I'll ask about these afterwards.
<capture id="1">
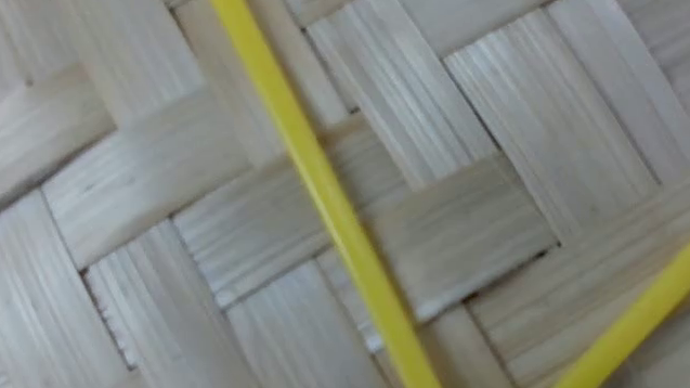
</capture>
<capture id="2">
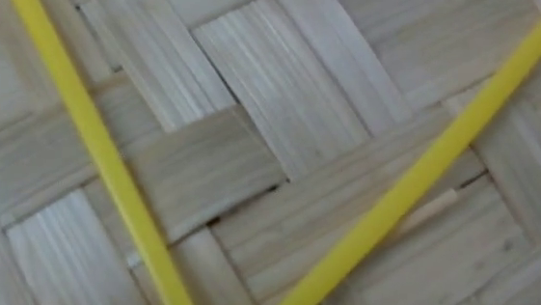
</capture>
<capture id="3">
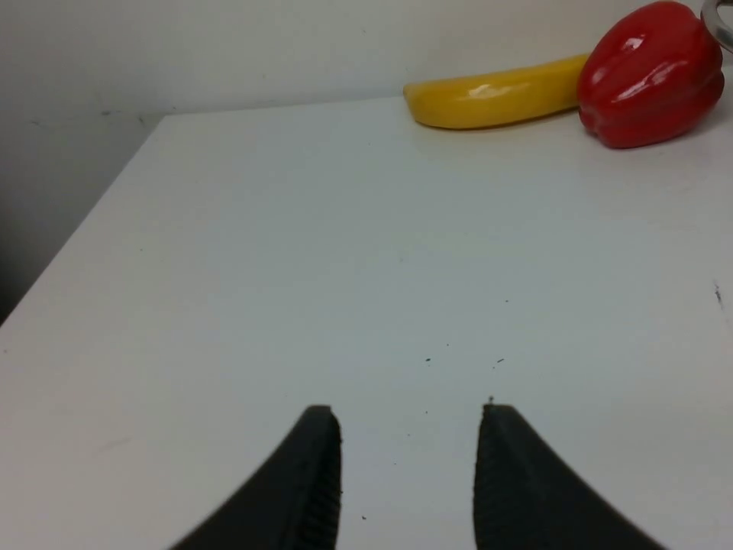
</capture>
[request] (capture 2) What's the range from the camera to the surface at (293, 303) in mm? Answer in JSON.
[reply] {"value_mm": 126}
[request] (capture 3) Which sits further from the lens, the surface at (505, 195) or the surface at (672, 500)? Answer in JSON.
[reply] {"value": "surface at (505, 195)"}
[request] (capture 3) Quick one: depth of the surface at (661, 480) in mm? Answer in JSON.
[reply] {"value_mm": 258}
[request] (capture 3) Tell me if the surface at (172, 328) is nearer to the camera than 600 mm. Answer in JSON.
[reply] {"value": true}
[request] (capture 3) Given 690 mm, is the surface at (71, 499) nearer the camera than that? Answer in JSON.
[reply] {"value": true}
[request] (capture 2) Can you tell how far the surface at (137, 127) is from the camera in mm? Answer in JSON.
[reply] {"value_mm": 132}
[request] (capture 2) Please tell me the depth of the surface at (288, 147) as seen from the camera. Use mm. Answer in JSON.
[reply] {"value_mm": 134}
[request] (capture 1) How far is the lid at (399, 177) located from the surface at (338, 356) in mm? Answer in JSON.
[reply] {"value_mm": 24}
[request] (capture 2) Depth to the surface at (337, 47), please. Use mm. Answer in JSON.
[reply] {"value_mm": 140}
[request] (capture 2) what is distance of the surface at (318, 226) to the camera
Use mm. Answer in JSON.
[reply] {"value_mm": 132}
